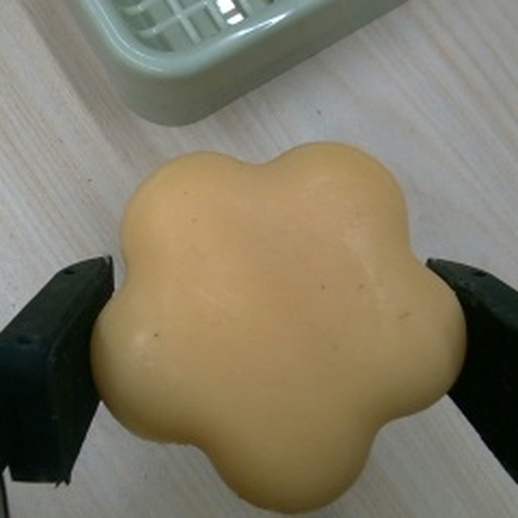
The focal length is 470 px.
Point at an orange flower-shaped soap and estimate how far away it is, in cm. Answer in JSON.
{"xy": [279, 331], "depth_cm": 7.1}
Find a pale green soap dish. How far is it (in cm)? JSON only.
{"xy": [191, 50], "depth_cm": 13.0}
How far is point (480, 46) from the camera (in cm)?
16.8
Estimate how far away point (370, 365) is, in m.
0.07
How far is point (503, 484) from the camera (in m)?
0.16
